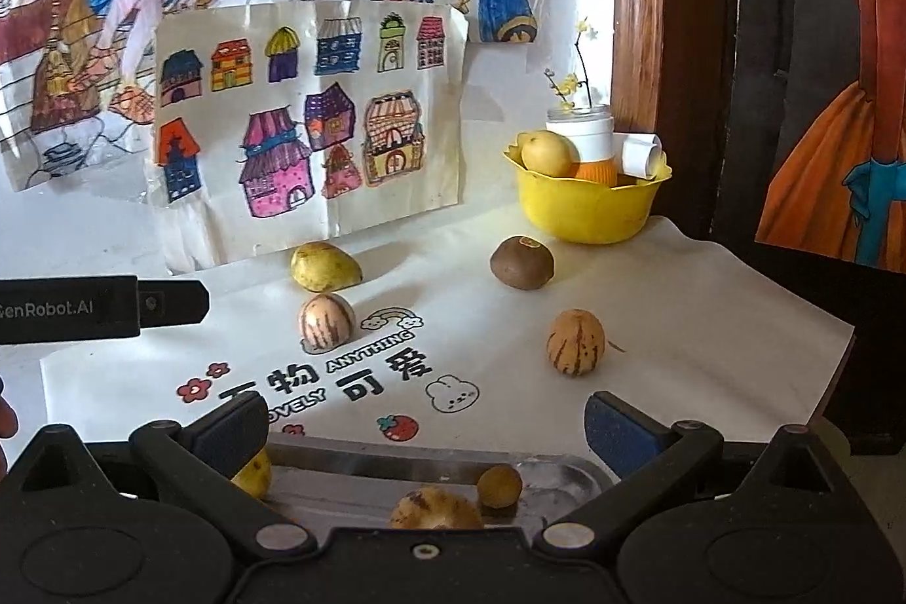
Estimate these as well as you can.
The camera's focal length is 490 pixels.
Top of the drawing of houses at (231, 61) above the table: 258 millimetres
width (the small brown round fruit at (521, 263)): 63 millimetres
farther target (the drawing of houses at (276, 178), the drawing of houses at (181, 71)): The drawing of houses at (276, 178)
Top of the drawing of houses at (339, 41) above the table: 264 millimetres
